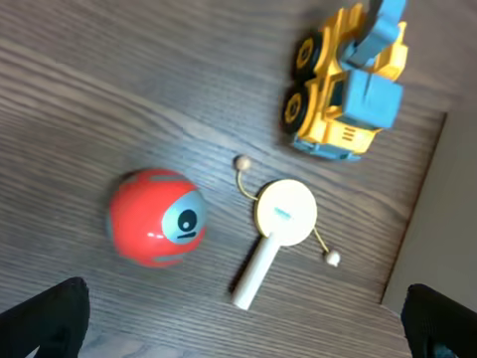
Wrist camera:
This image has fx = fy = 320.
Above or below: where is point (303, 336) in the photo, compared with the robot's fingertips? below
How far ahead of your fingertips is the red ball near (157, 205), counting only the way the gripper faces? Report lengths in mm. 79
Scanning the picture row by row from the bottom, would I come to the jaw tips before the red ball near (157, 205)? yes
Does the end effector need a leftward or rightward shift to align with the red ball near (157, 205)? left
